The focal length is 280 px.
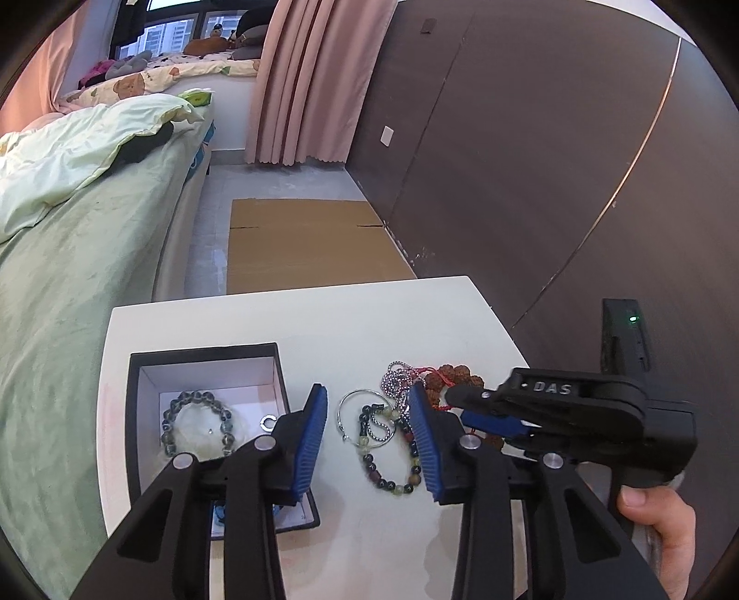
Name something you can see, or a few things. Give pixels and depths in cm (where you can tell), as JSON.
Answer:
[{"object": "white table", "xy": [324, 323], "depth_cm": 27.4}, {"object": "black box", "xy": [139, 402], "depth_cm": 13.1}, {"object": "dark wood wall", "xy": [531, 162], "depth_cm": 56.8}, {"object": "silver hoop", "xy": [356, 413]}, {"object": "green cover", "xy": [69, 277]}, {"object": "dark bead bracelet", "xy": [386, 466]}]

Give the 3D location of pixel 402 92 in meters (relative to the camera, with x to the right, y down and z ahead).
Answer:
(0.151, -1.024, 0.995)

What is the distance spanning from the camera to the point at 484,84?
61.6cm

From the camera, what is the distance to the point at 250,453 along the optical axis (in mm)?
69

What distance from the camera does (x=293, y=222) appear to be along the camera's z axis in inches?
44.67

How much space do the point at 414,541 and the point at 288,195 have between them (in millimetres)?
1413

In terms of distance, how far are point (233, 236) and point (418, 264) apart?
74.0 cm

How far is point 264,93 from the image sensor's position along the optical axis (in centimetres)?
103.3

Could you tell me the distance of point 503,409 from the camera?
6.17 inches

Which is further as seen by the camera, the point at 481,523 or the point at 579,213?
the point at 579,213

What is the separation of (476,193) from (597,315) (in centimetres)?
50.5

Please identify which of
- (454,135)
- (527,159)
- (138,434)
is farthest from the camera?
(454,135)

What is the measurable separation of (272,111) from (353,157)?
58.5cm

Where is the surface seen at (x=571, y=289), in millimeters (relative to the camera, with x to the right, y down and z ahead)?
(469, -63, 538)

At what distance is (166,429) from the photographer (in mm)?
155

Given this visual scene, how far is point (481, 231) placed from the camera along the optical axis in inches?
30.63

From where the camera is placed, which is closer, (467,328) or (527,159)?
(467,328)

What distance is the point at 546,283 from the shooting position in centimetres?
60.2
